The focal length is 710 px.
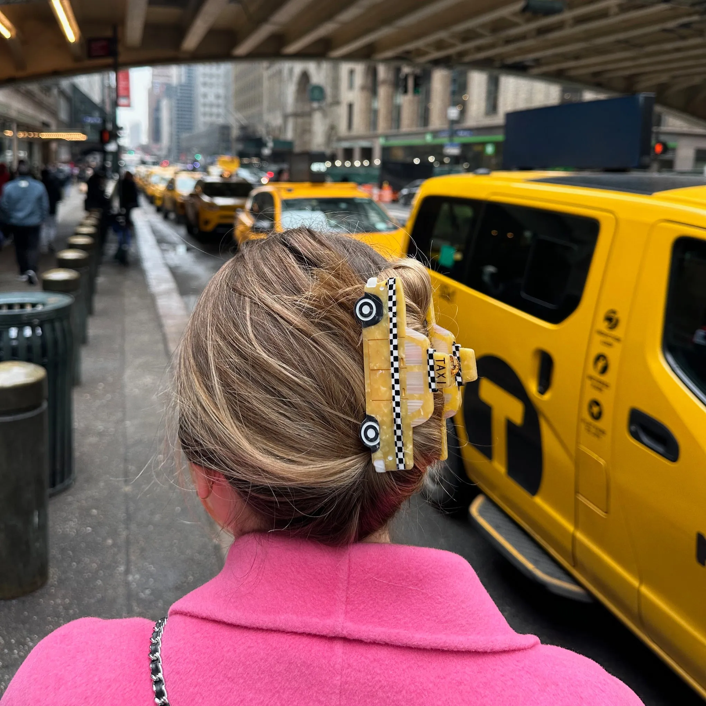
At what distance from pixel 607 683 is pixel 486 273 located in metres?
3.39

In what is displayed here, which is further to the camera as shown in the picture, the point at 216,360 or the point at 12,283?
the point at 12,283

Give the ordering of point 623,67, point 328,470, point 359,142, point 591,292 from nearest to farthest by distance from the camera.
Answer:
point 328,470 < point 591,292 < point 623,67 < point 359,142

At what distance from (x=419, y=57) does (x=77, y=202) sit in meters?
23.1

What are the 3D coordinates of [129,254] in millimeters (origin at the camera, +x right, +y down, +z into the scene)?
(-5581, -2472, 17688)

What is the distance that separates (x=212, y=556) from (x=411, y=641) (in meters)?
3.36

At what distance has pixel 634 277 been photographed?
2770mm

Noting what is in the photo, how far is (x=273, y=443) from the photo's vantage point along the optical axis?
969mm

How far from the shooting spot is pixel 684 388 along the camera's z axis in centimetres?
252

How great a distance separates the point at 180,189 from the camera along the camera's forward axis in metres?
27.4

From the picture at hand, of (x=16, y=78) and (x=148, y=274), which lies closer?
(x=148, y=274)

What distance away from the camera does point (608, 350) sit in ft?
9.39

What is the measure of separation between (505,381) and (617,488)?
1.03 m

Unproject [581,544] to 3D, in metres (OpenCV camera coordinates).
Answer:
(0.99, 0.83, 3.06)

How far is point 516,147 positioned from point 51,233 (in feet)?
48.3

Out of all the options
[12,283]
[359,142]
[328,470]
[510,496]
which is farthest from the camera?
[359,142]

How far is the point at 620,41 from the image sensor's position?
72.6 ft

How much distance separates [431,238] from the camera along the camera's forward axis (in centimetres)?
501

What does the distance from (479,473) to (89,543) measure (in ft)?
7.51

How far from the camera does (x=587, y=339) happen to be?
119 inches

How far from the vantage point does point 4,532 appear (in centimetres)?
335

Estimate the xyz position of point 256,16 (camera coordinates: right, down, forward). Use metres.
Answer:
(-2.62, -9.17, 19.25)

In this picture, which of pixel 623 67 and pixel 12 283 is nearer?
pixel 12 283
